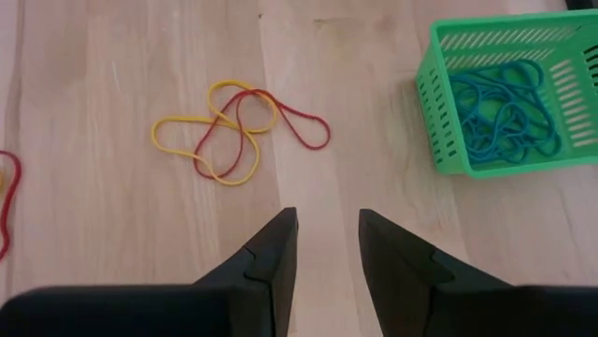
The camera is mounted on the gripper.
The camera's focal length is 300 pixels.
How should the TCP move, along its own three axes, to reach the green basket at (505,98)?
16.7 cm right; 2.1 cm up; 17.1 cm forward
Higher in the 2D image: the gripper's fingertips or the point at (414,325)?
the gripper's fingertips
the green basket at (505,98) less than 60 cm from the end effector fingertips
yes
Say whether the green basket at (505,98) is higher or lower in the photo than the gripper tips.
higher
